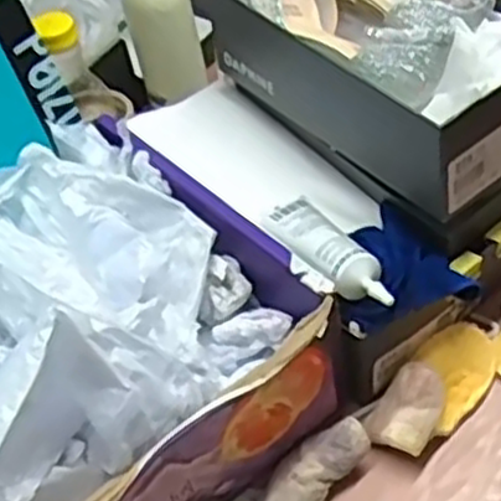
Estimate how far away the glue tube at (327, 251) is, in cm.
69.2
